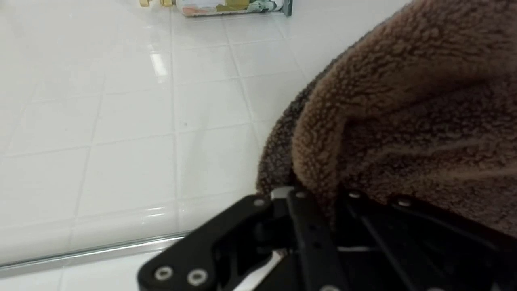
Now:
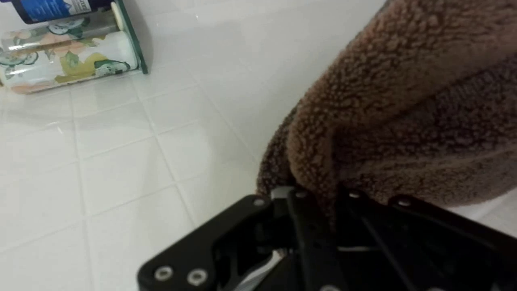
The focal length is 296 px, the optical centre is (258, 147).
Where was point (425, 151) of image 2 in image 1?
moved
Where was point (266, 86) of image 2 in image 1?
hidden
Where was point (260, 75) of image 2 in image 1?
hidden
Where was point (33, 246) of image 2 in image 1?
[215, 132]
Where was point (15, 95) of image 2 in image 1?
[180, 15]
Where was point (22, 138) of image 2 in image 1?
[193, 51]
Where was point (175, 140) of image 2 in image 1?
hidden
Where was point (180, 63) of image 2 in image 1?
[317, 12]
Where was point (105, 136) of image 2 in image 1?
[258, 63]
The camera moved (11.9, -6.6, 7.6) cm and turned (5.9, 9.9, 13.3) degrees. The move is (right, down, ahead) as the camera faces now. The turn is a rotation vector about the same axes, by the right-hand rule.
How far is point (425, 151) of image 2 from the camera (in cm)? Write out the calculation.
Match in image 1: it moved, so can't triangulate
Depth ≈ 12.9 cm
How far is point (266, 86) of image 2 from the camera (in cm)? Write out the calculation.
Match in image 1: hidden, so can't triangulate
Depth ≈ 58.9 cm
